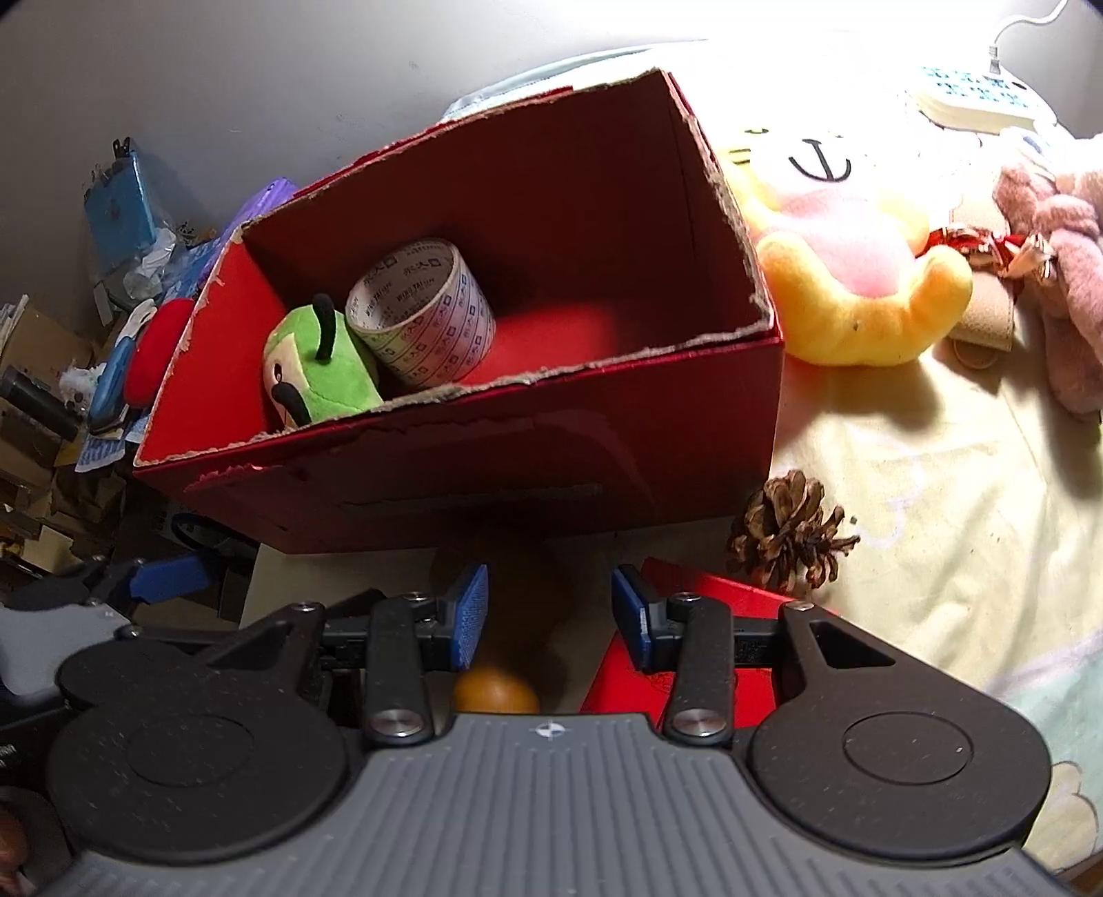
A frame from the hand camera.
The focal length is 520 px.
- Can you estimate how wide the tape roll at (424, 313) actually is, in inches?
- approximately 2.9 inches
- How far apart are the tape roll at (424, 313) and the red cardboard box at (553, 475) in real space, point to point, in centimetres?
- approximately 12.8 centimetres
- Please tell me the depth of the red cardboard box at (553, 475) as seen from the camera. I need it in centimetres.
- approximately 18.7 centimetres
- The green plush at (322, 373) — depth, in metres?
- approximately 0.256 metres
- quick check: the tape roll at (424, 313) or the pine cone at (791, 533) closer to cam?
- the pine cone
